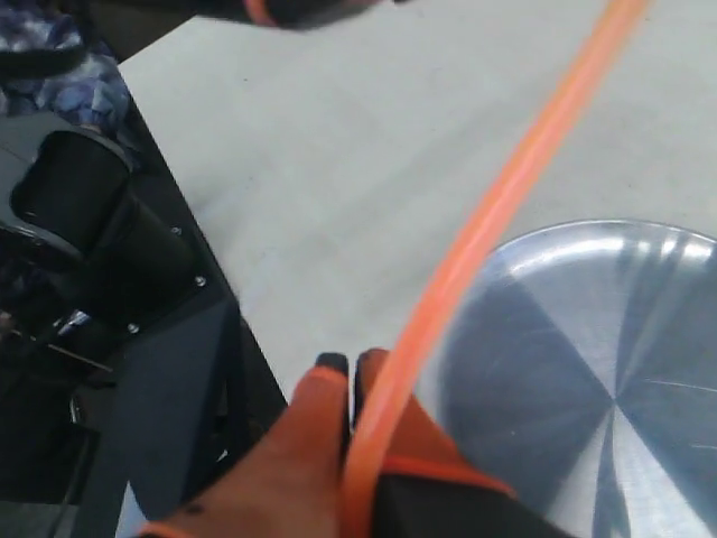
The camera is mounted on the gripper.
Can you tell me whether point (552, 314) or point (362, 235) is closer to the camera? -> Point (552, 314).
How far does the camera sit from point (224, 388)? -> 0.497 meters.
Is point (525, 74) located more distant from the camera compared to point (489, 283)? True or false? -> True.
